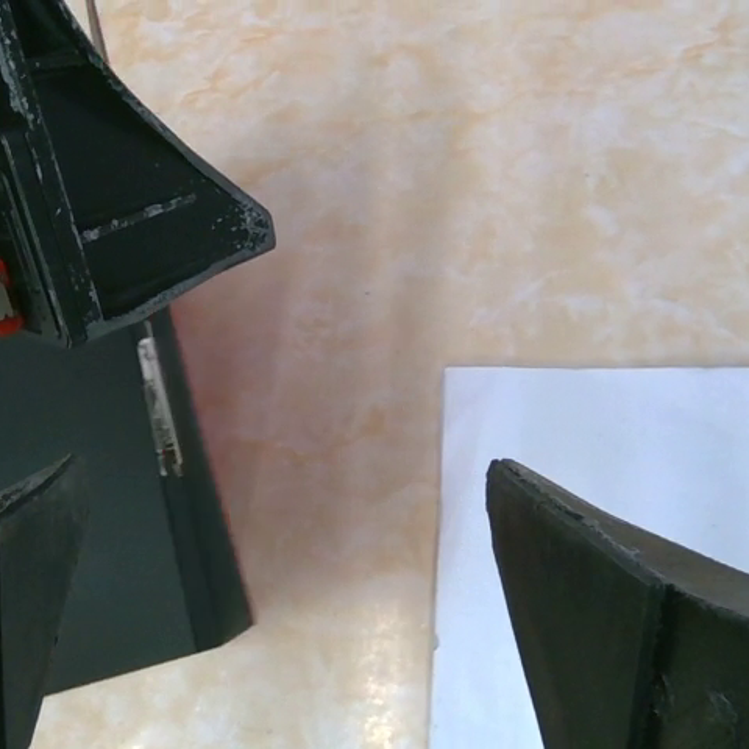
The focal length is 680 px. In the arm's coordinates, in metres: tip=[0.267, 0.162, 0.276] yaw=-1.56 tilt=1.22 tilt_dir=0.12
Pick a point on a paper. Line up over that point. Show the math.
Paper: pixel (713, 453)
Going straight down, the gripper lands at: (421, 561)
Gap right in the image ≈ 0.159 m
Gap up in the image ≈ 0.051 m
Image right, in the arm's axes = (cos(yaw), sin(yaw)) = (cos(-1.56), sin(-1.56)) = (0.011, -1.000)
Image up, in the arm's axes = (-sin(yaw), cos(yaw)) = (1.000, 0.011)
Move = gap right × image right + gap up × image up = 0.159 × (0.011, -1.000) + 0.051 × (1.000, 0.011) = (0.053, -0.158) m
Target = tip + move = (0.267, 0.162) + (0.053, -0.158) = (0.320, 0.004) m
Distance to move = √(0.053² + (-0.158)²) = 0.167 m
Lined up before the move (within 0.02 m)? 0.167 ≥ 0.02, so no
